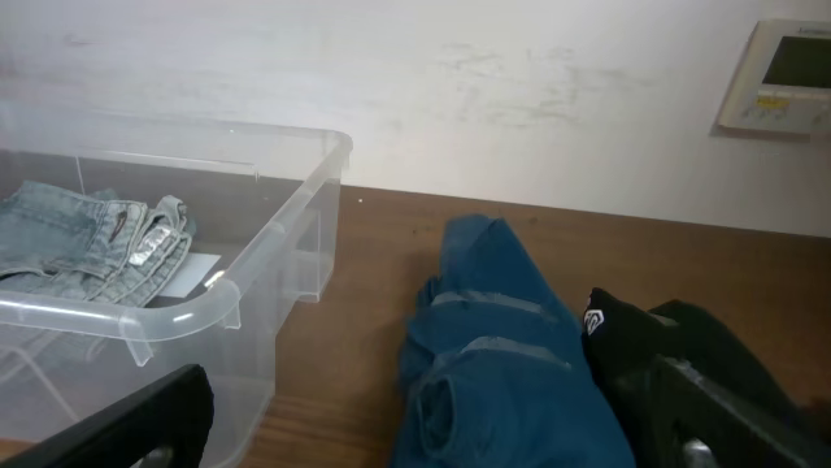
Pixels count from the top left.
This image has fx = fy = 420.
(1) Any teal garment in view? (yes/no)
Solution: Yes.
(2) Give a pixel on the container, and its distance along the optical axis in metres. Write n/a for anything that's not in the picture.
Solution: <182, 316>, 0.174m
